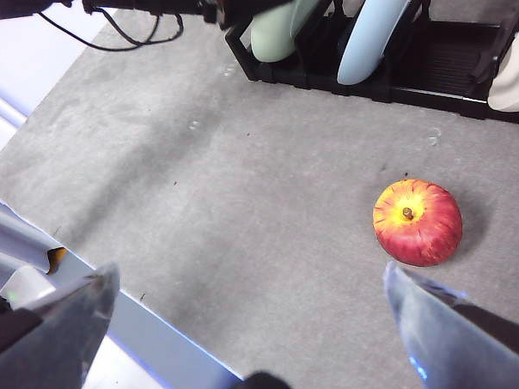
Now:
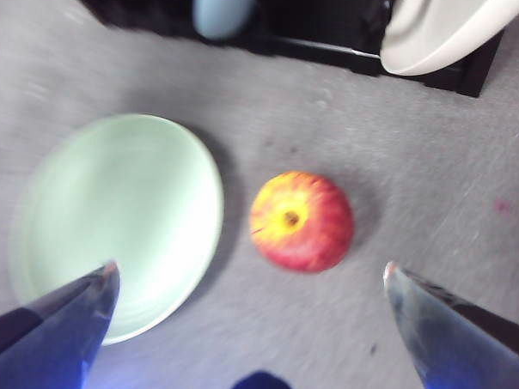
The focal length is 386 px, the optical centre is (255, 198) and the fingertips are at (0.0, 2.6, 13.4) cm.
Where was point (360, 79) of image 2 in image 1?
[467, 121]
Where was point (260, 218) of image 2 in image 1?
[382, 211]
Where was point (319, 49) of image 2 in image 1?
[433, 95]
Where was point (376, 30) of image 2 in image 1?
[484, 82]
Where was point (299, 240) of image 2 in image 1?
[415, 229]
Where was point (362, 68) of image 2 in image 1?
[469, 112]
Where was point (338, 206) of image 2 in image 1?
[451, 205]
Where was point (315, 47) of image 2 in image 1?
[430, 94]
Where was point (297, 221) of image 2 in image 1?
[413, 215]
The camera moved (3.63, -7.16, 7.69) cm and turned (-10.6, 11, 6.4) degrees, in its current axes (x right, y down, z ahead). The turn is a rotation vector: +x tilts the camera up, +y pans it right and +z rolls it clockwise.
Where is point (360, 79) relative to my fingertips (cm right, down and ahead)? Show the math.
Same point in image 1: (467, 121)
Lens distortion: small
With the camera's turn undone = (467, 121) rotated by (10.6, -11, -6.4) degrees = (375, 33)
Shift in y = 33 − 79 = -46 px
Pixels from centre = 33 − 198 = -165 px
Depth = (focal length × move down − pixels from centre × move ahead) ÷ shift = (386 × (-7.16) − (-165) × 7.69) ÷ (-46) = (-2763.76 − (-1268.85)) ÷ (-46) = -1494.91 ÷ (-46) = 32.5 cm
Right of the camera = (x − centre x) × depth ÷ focal length = (360 − 255) × 32.5 ÷ 386 = 8.8 cm
Down from the camera = (y − centre y) × depth ÷ focal length = (79 − 198) × 32.5 ÷ 386 = -10.0 cm
From the fingertips = (right, down, depth) − fingertips = (8.8, -10.0, 32.5) − (0.0, 2.6, 13.4) = (8.8, -12.6, 19.1) cm
Between the fingers? no
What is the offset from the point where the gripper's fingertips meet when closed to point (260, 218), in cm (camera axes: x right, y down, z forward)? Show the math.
Same point in image 1: (382, 211)
Lens distortion: small
With the camera's turn undone = (382, 211) rotated by (10.6, -11, -6.4) degrees = (302, 130)
Shift in y = 130 − 218 = -88 px
Pixels from centre = 130 − 198 = -68 px
Depth = (focal length × move down − pixels from centre × move ahead) ÷ shift = (386 × (-7.16) − (-68) × 7.69) ÷ (-88) = (-2763.76 − (-522.92)) ÷ (-88) = -2240.84 ÷ (-88) = 25.5 cm
Right of the camera = (x − centre x) × depth ÷ focal length = (260 − 255) × 25.5 ÷ 386 = 0.3 cm
Down from the camera = (y − centre y) × depth ÷ focal length = (218 − 198) × 25.5 ÷ 386 = 1.3 cm
From the fingertips = (right, down, depth) − fingertips = (0.3, 1.3, 25.5) − (0.0, 2.6, 13.4) = (0.3, -1.3, 12.1) cm
Between the fingers? no
